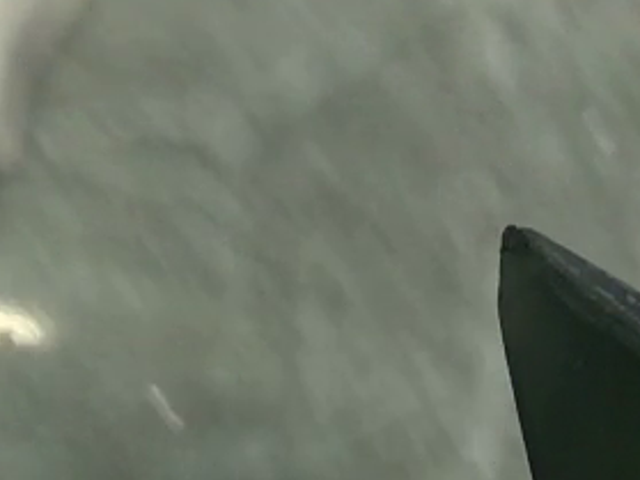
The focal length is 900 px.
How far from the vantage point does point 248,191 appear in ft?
1.320

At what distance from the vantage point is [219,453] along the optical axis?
15.09 inches

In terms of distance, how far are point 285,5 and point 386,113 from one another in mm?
71

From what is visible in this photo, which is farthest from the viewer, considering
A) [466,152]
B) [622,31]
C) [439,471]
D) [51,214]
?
[622,31]

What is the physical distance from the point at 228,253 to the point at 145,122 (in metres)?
0.068

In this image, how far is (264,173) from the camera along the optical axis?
1.332 feet

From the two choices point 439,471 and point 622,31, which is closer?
point 439,471

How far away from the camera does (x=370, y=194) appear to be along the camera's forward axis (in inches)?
16.53

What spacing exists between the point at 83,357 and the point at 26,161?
0.085m

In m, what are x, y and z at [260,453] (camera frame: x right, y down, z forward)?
(-0.026, 0.089, 0.388)

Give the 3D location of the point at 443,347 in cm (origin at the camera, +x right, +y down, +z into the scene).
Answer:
(5.6, 4.8, 42.0)

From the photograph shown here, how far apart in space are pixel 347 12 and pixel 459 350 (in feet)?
0.550

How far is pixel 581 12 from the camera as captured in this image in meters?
0.471

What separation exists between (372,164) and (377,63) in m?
0.051

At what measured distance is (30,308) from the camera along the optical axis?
36.8cm

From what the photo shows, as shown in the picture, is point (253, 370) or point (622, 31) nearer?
point (253, 370)

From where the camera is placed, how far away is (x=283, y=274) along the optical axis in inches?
15.83

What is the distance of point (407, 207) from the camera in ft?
1.393

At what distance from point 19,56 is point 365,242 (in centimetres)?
17.3

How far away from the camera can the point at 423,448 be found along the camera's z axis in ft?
1.347

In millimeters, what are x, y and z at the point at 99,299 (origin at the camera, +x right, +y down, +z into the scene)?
(-92, 25, 377)

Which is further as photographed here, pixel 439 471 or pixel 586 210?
pixel 586 210

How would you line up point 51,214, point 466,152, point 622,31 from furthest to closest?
point 622,31, point 466,152, point 51,214
